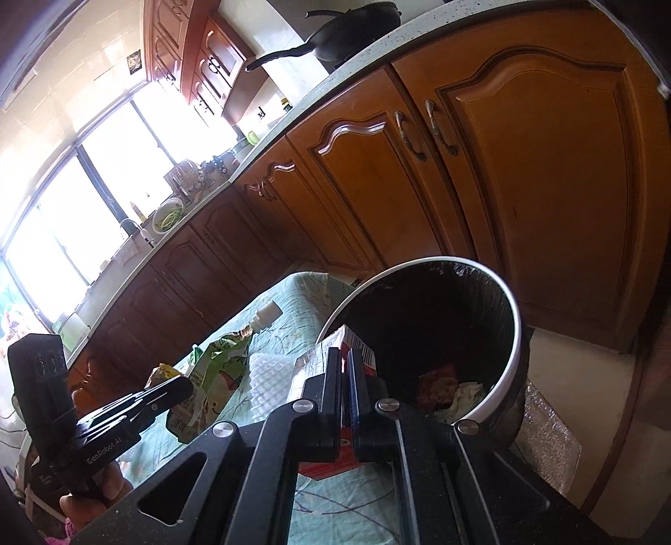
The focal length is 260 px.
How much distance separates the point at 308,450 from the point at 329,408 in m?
0.018

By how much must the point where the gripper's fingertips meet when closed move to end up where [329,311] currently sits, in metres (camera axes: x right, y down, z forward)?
(-0.022, 0.005, 0.329)

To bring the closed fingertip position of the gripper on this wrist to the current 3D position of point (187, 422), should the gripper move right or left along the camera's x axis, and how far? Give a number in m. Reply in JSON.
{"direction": "left", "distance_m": 0.128}

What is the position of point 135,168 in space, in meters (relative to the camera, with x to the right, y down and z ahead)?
(-1.730, -1.002, 1.477)

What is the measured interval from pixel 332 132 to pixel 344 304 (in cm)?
47.8

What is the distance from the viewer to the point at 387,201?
0.627 meters

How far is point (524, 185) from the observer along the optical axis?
13.03 inches

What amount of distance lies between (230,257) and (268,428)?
5.241ft

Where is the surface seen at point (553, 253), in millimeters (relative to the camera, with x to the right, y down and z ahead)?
(408, -66, 368)

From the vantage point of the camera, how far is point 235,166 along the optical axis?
1647mm

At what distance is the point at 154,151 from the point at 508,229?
8.055 feet

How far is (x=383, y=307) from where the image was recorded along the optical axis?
30.3 centimetres

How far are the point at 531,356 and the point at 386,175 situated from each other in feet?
1.945

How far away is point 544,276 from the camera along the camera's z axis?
424 millimetres

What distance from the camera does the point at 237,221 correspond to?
1478mm

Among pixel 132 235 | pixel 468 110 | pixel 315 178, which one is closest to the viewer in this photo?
pixel 468 110

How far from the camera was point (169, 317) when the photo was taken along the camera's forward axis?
1345mm

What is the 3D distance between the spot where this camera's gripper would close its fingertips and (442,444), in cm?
7.2

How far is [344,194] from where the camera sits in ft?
2.410

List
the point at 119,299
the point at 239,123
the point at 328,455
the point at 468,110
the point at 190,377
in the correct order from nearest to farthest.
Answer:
the point at 328,455
the point at 190,377
the point at 468,110
the point at 119,299
the point at 239,123

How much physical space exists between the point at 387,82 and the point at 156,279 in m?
1.536

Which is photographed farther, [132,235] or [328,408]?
[132,235]

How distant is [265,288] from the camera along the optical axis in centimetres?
167.1

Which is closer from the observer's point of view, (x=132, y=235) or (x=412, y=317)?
(x=412, y=317)

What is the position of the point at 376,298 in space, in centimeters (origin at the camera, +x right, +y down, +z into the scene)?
(4.2, 1.3, 30.0)

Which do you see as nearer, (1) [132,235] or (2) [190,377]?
(2) [190,377]

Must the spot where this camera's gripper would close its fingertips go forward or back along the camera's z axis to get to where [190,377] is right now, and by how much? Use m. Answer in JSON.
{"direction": "forward", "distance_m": 0.044}
